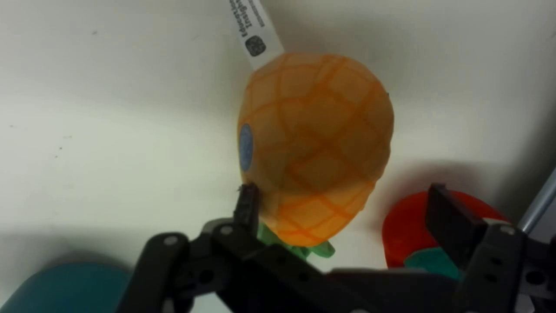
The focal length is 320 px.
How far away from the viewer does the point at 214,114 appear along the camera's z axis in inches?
8.06

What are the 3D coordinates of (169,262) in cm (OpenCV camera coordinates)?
(-3.4, 3.2, 9.8)

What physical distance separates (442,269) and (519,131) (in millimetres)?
124

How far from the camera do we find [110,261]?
0.248 m

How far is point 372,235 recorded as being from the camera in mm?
258

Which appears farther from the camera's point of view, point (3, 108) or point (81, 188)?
point (81, 188)

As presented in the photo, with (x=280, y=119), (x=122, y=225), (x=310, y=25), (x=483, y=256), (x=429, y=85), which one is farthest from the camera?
(x=122, y=225)

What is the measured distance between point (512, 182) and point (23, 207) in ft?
1.180

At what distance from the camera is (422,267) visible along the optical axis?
0.617 ft

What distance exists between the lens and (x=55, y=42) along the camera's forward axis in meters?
0.180

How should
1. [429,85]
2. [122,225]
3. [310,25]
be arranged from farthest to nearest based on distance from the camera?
[122,225] > [429,85] > [310,25]

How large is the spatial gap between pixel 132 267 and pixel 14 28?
17.9 centimetres

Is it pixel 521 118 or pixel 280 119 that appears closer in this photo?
pixel 280 119

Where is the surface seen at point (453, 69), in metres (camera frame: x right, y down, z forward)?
(0.111, -0.057, 0.204)

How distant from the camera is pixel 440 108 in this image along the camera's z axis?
0.706 feet

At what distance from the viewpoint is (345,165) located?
0.437 feet

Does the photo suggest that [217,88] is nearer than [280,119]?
No

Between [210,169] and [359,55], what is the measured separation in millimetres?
123

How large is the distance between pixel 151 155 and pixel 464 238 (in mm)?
185

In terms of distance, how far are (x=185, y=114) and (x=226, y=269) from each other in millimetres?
119

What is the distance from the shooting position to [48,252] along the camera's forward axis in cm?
24.1

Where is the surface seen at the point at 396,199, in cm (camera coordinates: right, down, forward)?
(9.0, 3.2, 24.5)

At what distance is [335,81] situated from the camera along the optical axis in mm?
133
